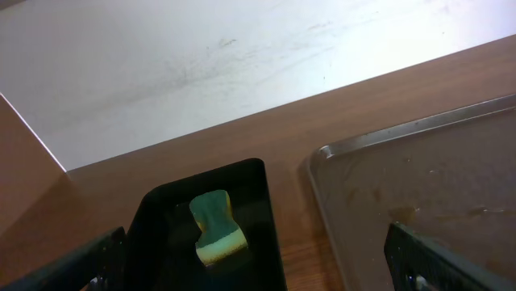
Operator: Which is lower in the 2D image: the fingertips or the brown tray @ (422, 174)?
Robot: the fingertips
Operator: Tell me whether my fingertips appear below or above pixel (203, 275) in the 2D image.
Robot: above
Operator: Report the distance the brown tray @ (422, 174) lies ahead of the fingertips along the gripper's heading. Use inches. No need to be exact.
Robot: 7 inches
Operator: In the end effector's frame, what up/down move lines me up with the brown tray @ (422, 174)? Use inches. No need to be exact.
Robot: 4 inches down
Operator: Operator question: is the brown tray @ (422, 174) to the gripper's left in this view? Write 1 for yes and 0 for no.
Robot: 0
